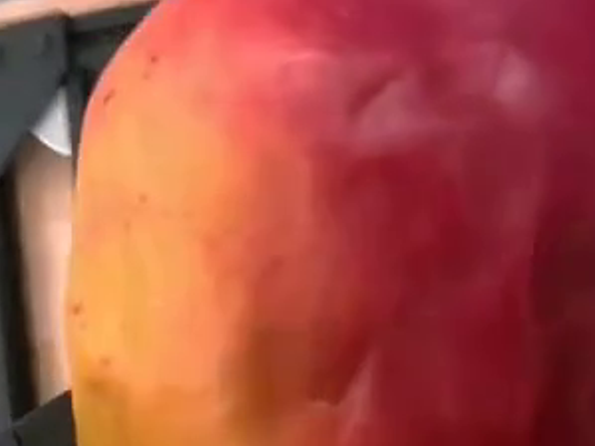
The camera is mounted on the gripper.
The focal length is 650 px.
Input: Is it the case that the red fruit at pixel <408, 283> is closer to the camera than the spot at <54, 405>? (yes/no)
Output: yes
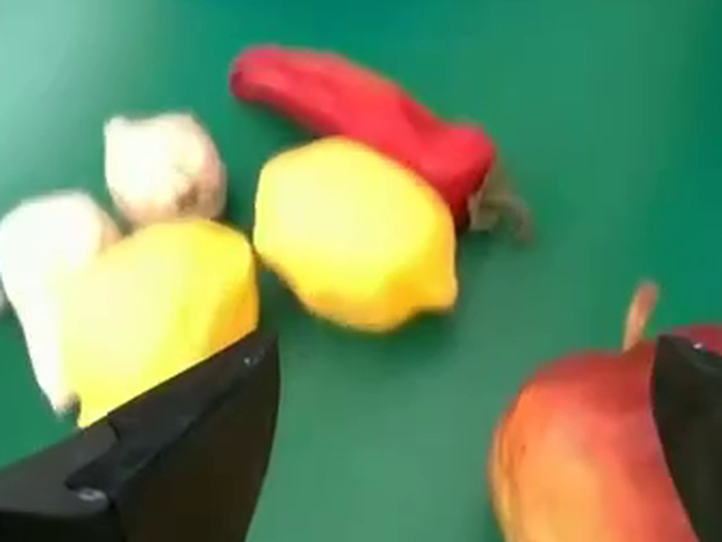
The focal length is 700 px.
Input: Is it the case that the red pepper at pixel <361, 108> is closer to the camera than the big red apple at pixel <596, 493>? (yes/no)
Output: no
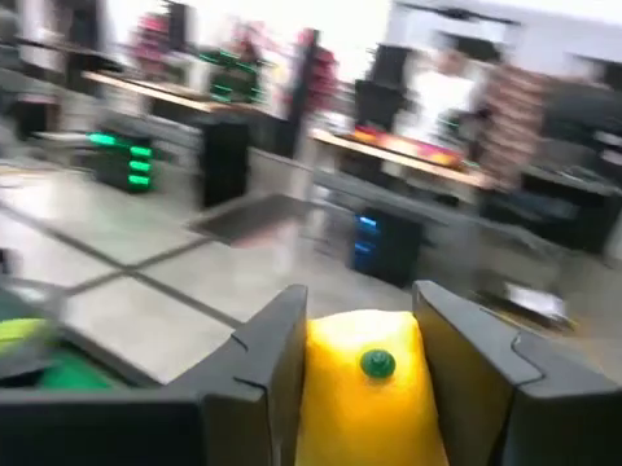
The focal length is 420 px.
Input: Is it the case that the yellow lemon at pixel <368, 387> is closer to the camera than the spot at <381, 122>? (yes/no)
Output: yes
